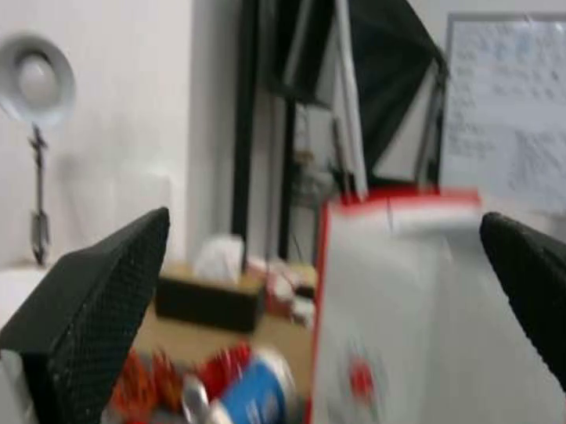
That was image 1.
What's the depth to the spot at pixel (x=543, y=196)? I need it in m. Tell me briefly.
About 2.21 m from the camera.
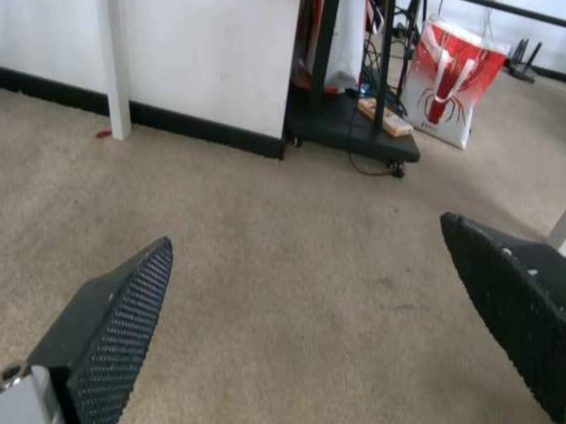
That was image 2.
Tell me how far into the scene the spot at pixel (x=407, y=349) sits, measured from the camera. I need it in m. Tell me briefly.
Its depth is about 0.57 m.
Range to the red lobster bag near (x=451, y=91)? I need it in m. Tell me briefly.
1.17 m, roughly.
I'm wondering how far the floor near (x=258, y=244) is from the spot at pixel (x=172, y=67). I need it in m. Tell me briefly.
Straight line: 0.43 m.
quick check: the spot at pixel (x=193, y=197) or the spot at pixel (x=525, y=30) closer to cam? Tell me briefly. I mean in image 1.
That's the spot at pixel (x=193, y=197).
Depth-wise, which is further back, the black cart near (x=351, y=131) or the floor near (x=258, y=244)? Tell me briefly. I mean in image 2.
The black cart is more distant.
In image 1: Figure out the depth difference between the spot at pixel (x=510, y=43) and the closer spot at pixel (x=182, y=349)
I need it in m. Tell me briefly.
Around 1.43 m, I think.
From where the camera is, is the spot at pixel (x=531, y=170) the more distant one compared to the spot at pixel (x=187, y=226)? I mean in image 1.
yes
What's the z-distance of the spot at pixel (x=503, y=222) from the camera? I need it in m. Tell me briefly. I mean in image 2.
About 0.94 m from the camera.
